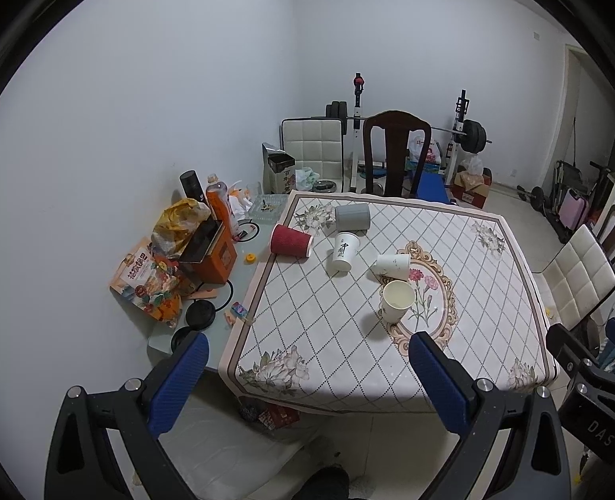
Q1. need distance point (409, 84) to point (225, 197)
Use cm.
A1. 217.3 centimetres

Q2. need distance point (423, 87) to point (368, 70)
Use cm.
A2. 55.9 centimetres

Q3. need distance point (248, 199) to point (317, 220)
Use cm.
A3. 28.1 centimetres

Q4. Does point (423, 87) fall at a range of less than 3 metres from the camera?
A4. Yep

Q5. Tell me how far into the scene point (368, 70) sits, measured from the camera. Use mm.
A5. 1781 millimetres

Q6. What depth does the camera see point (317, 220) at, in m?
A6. 0.821 metres

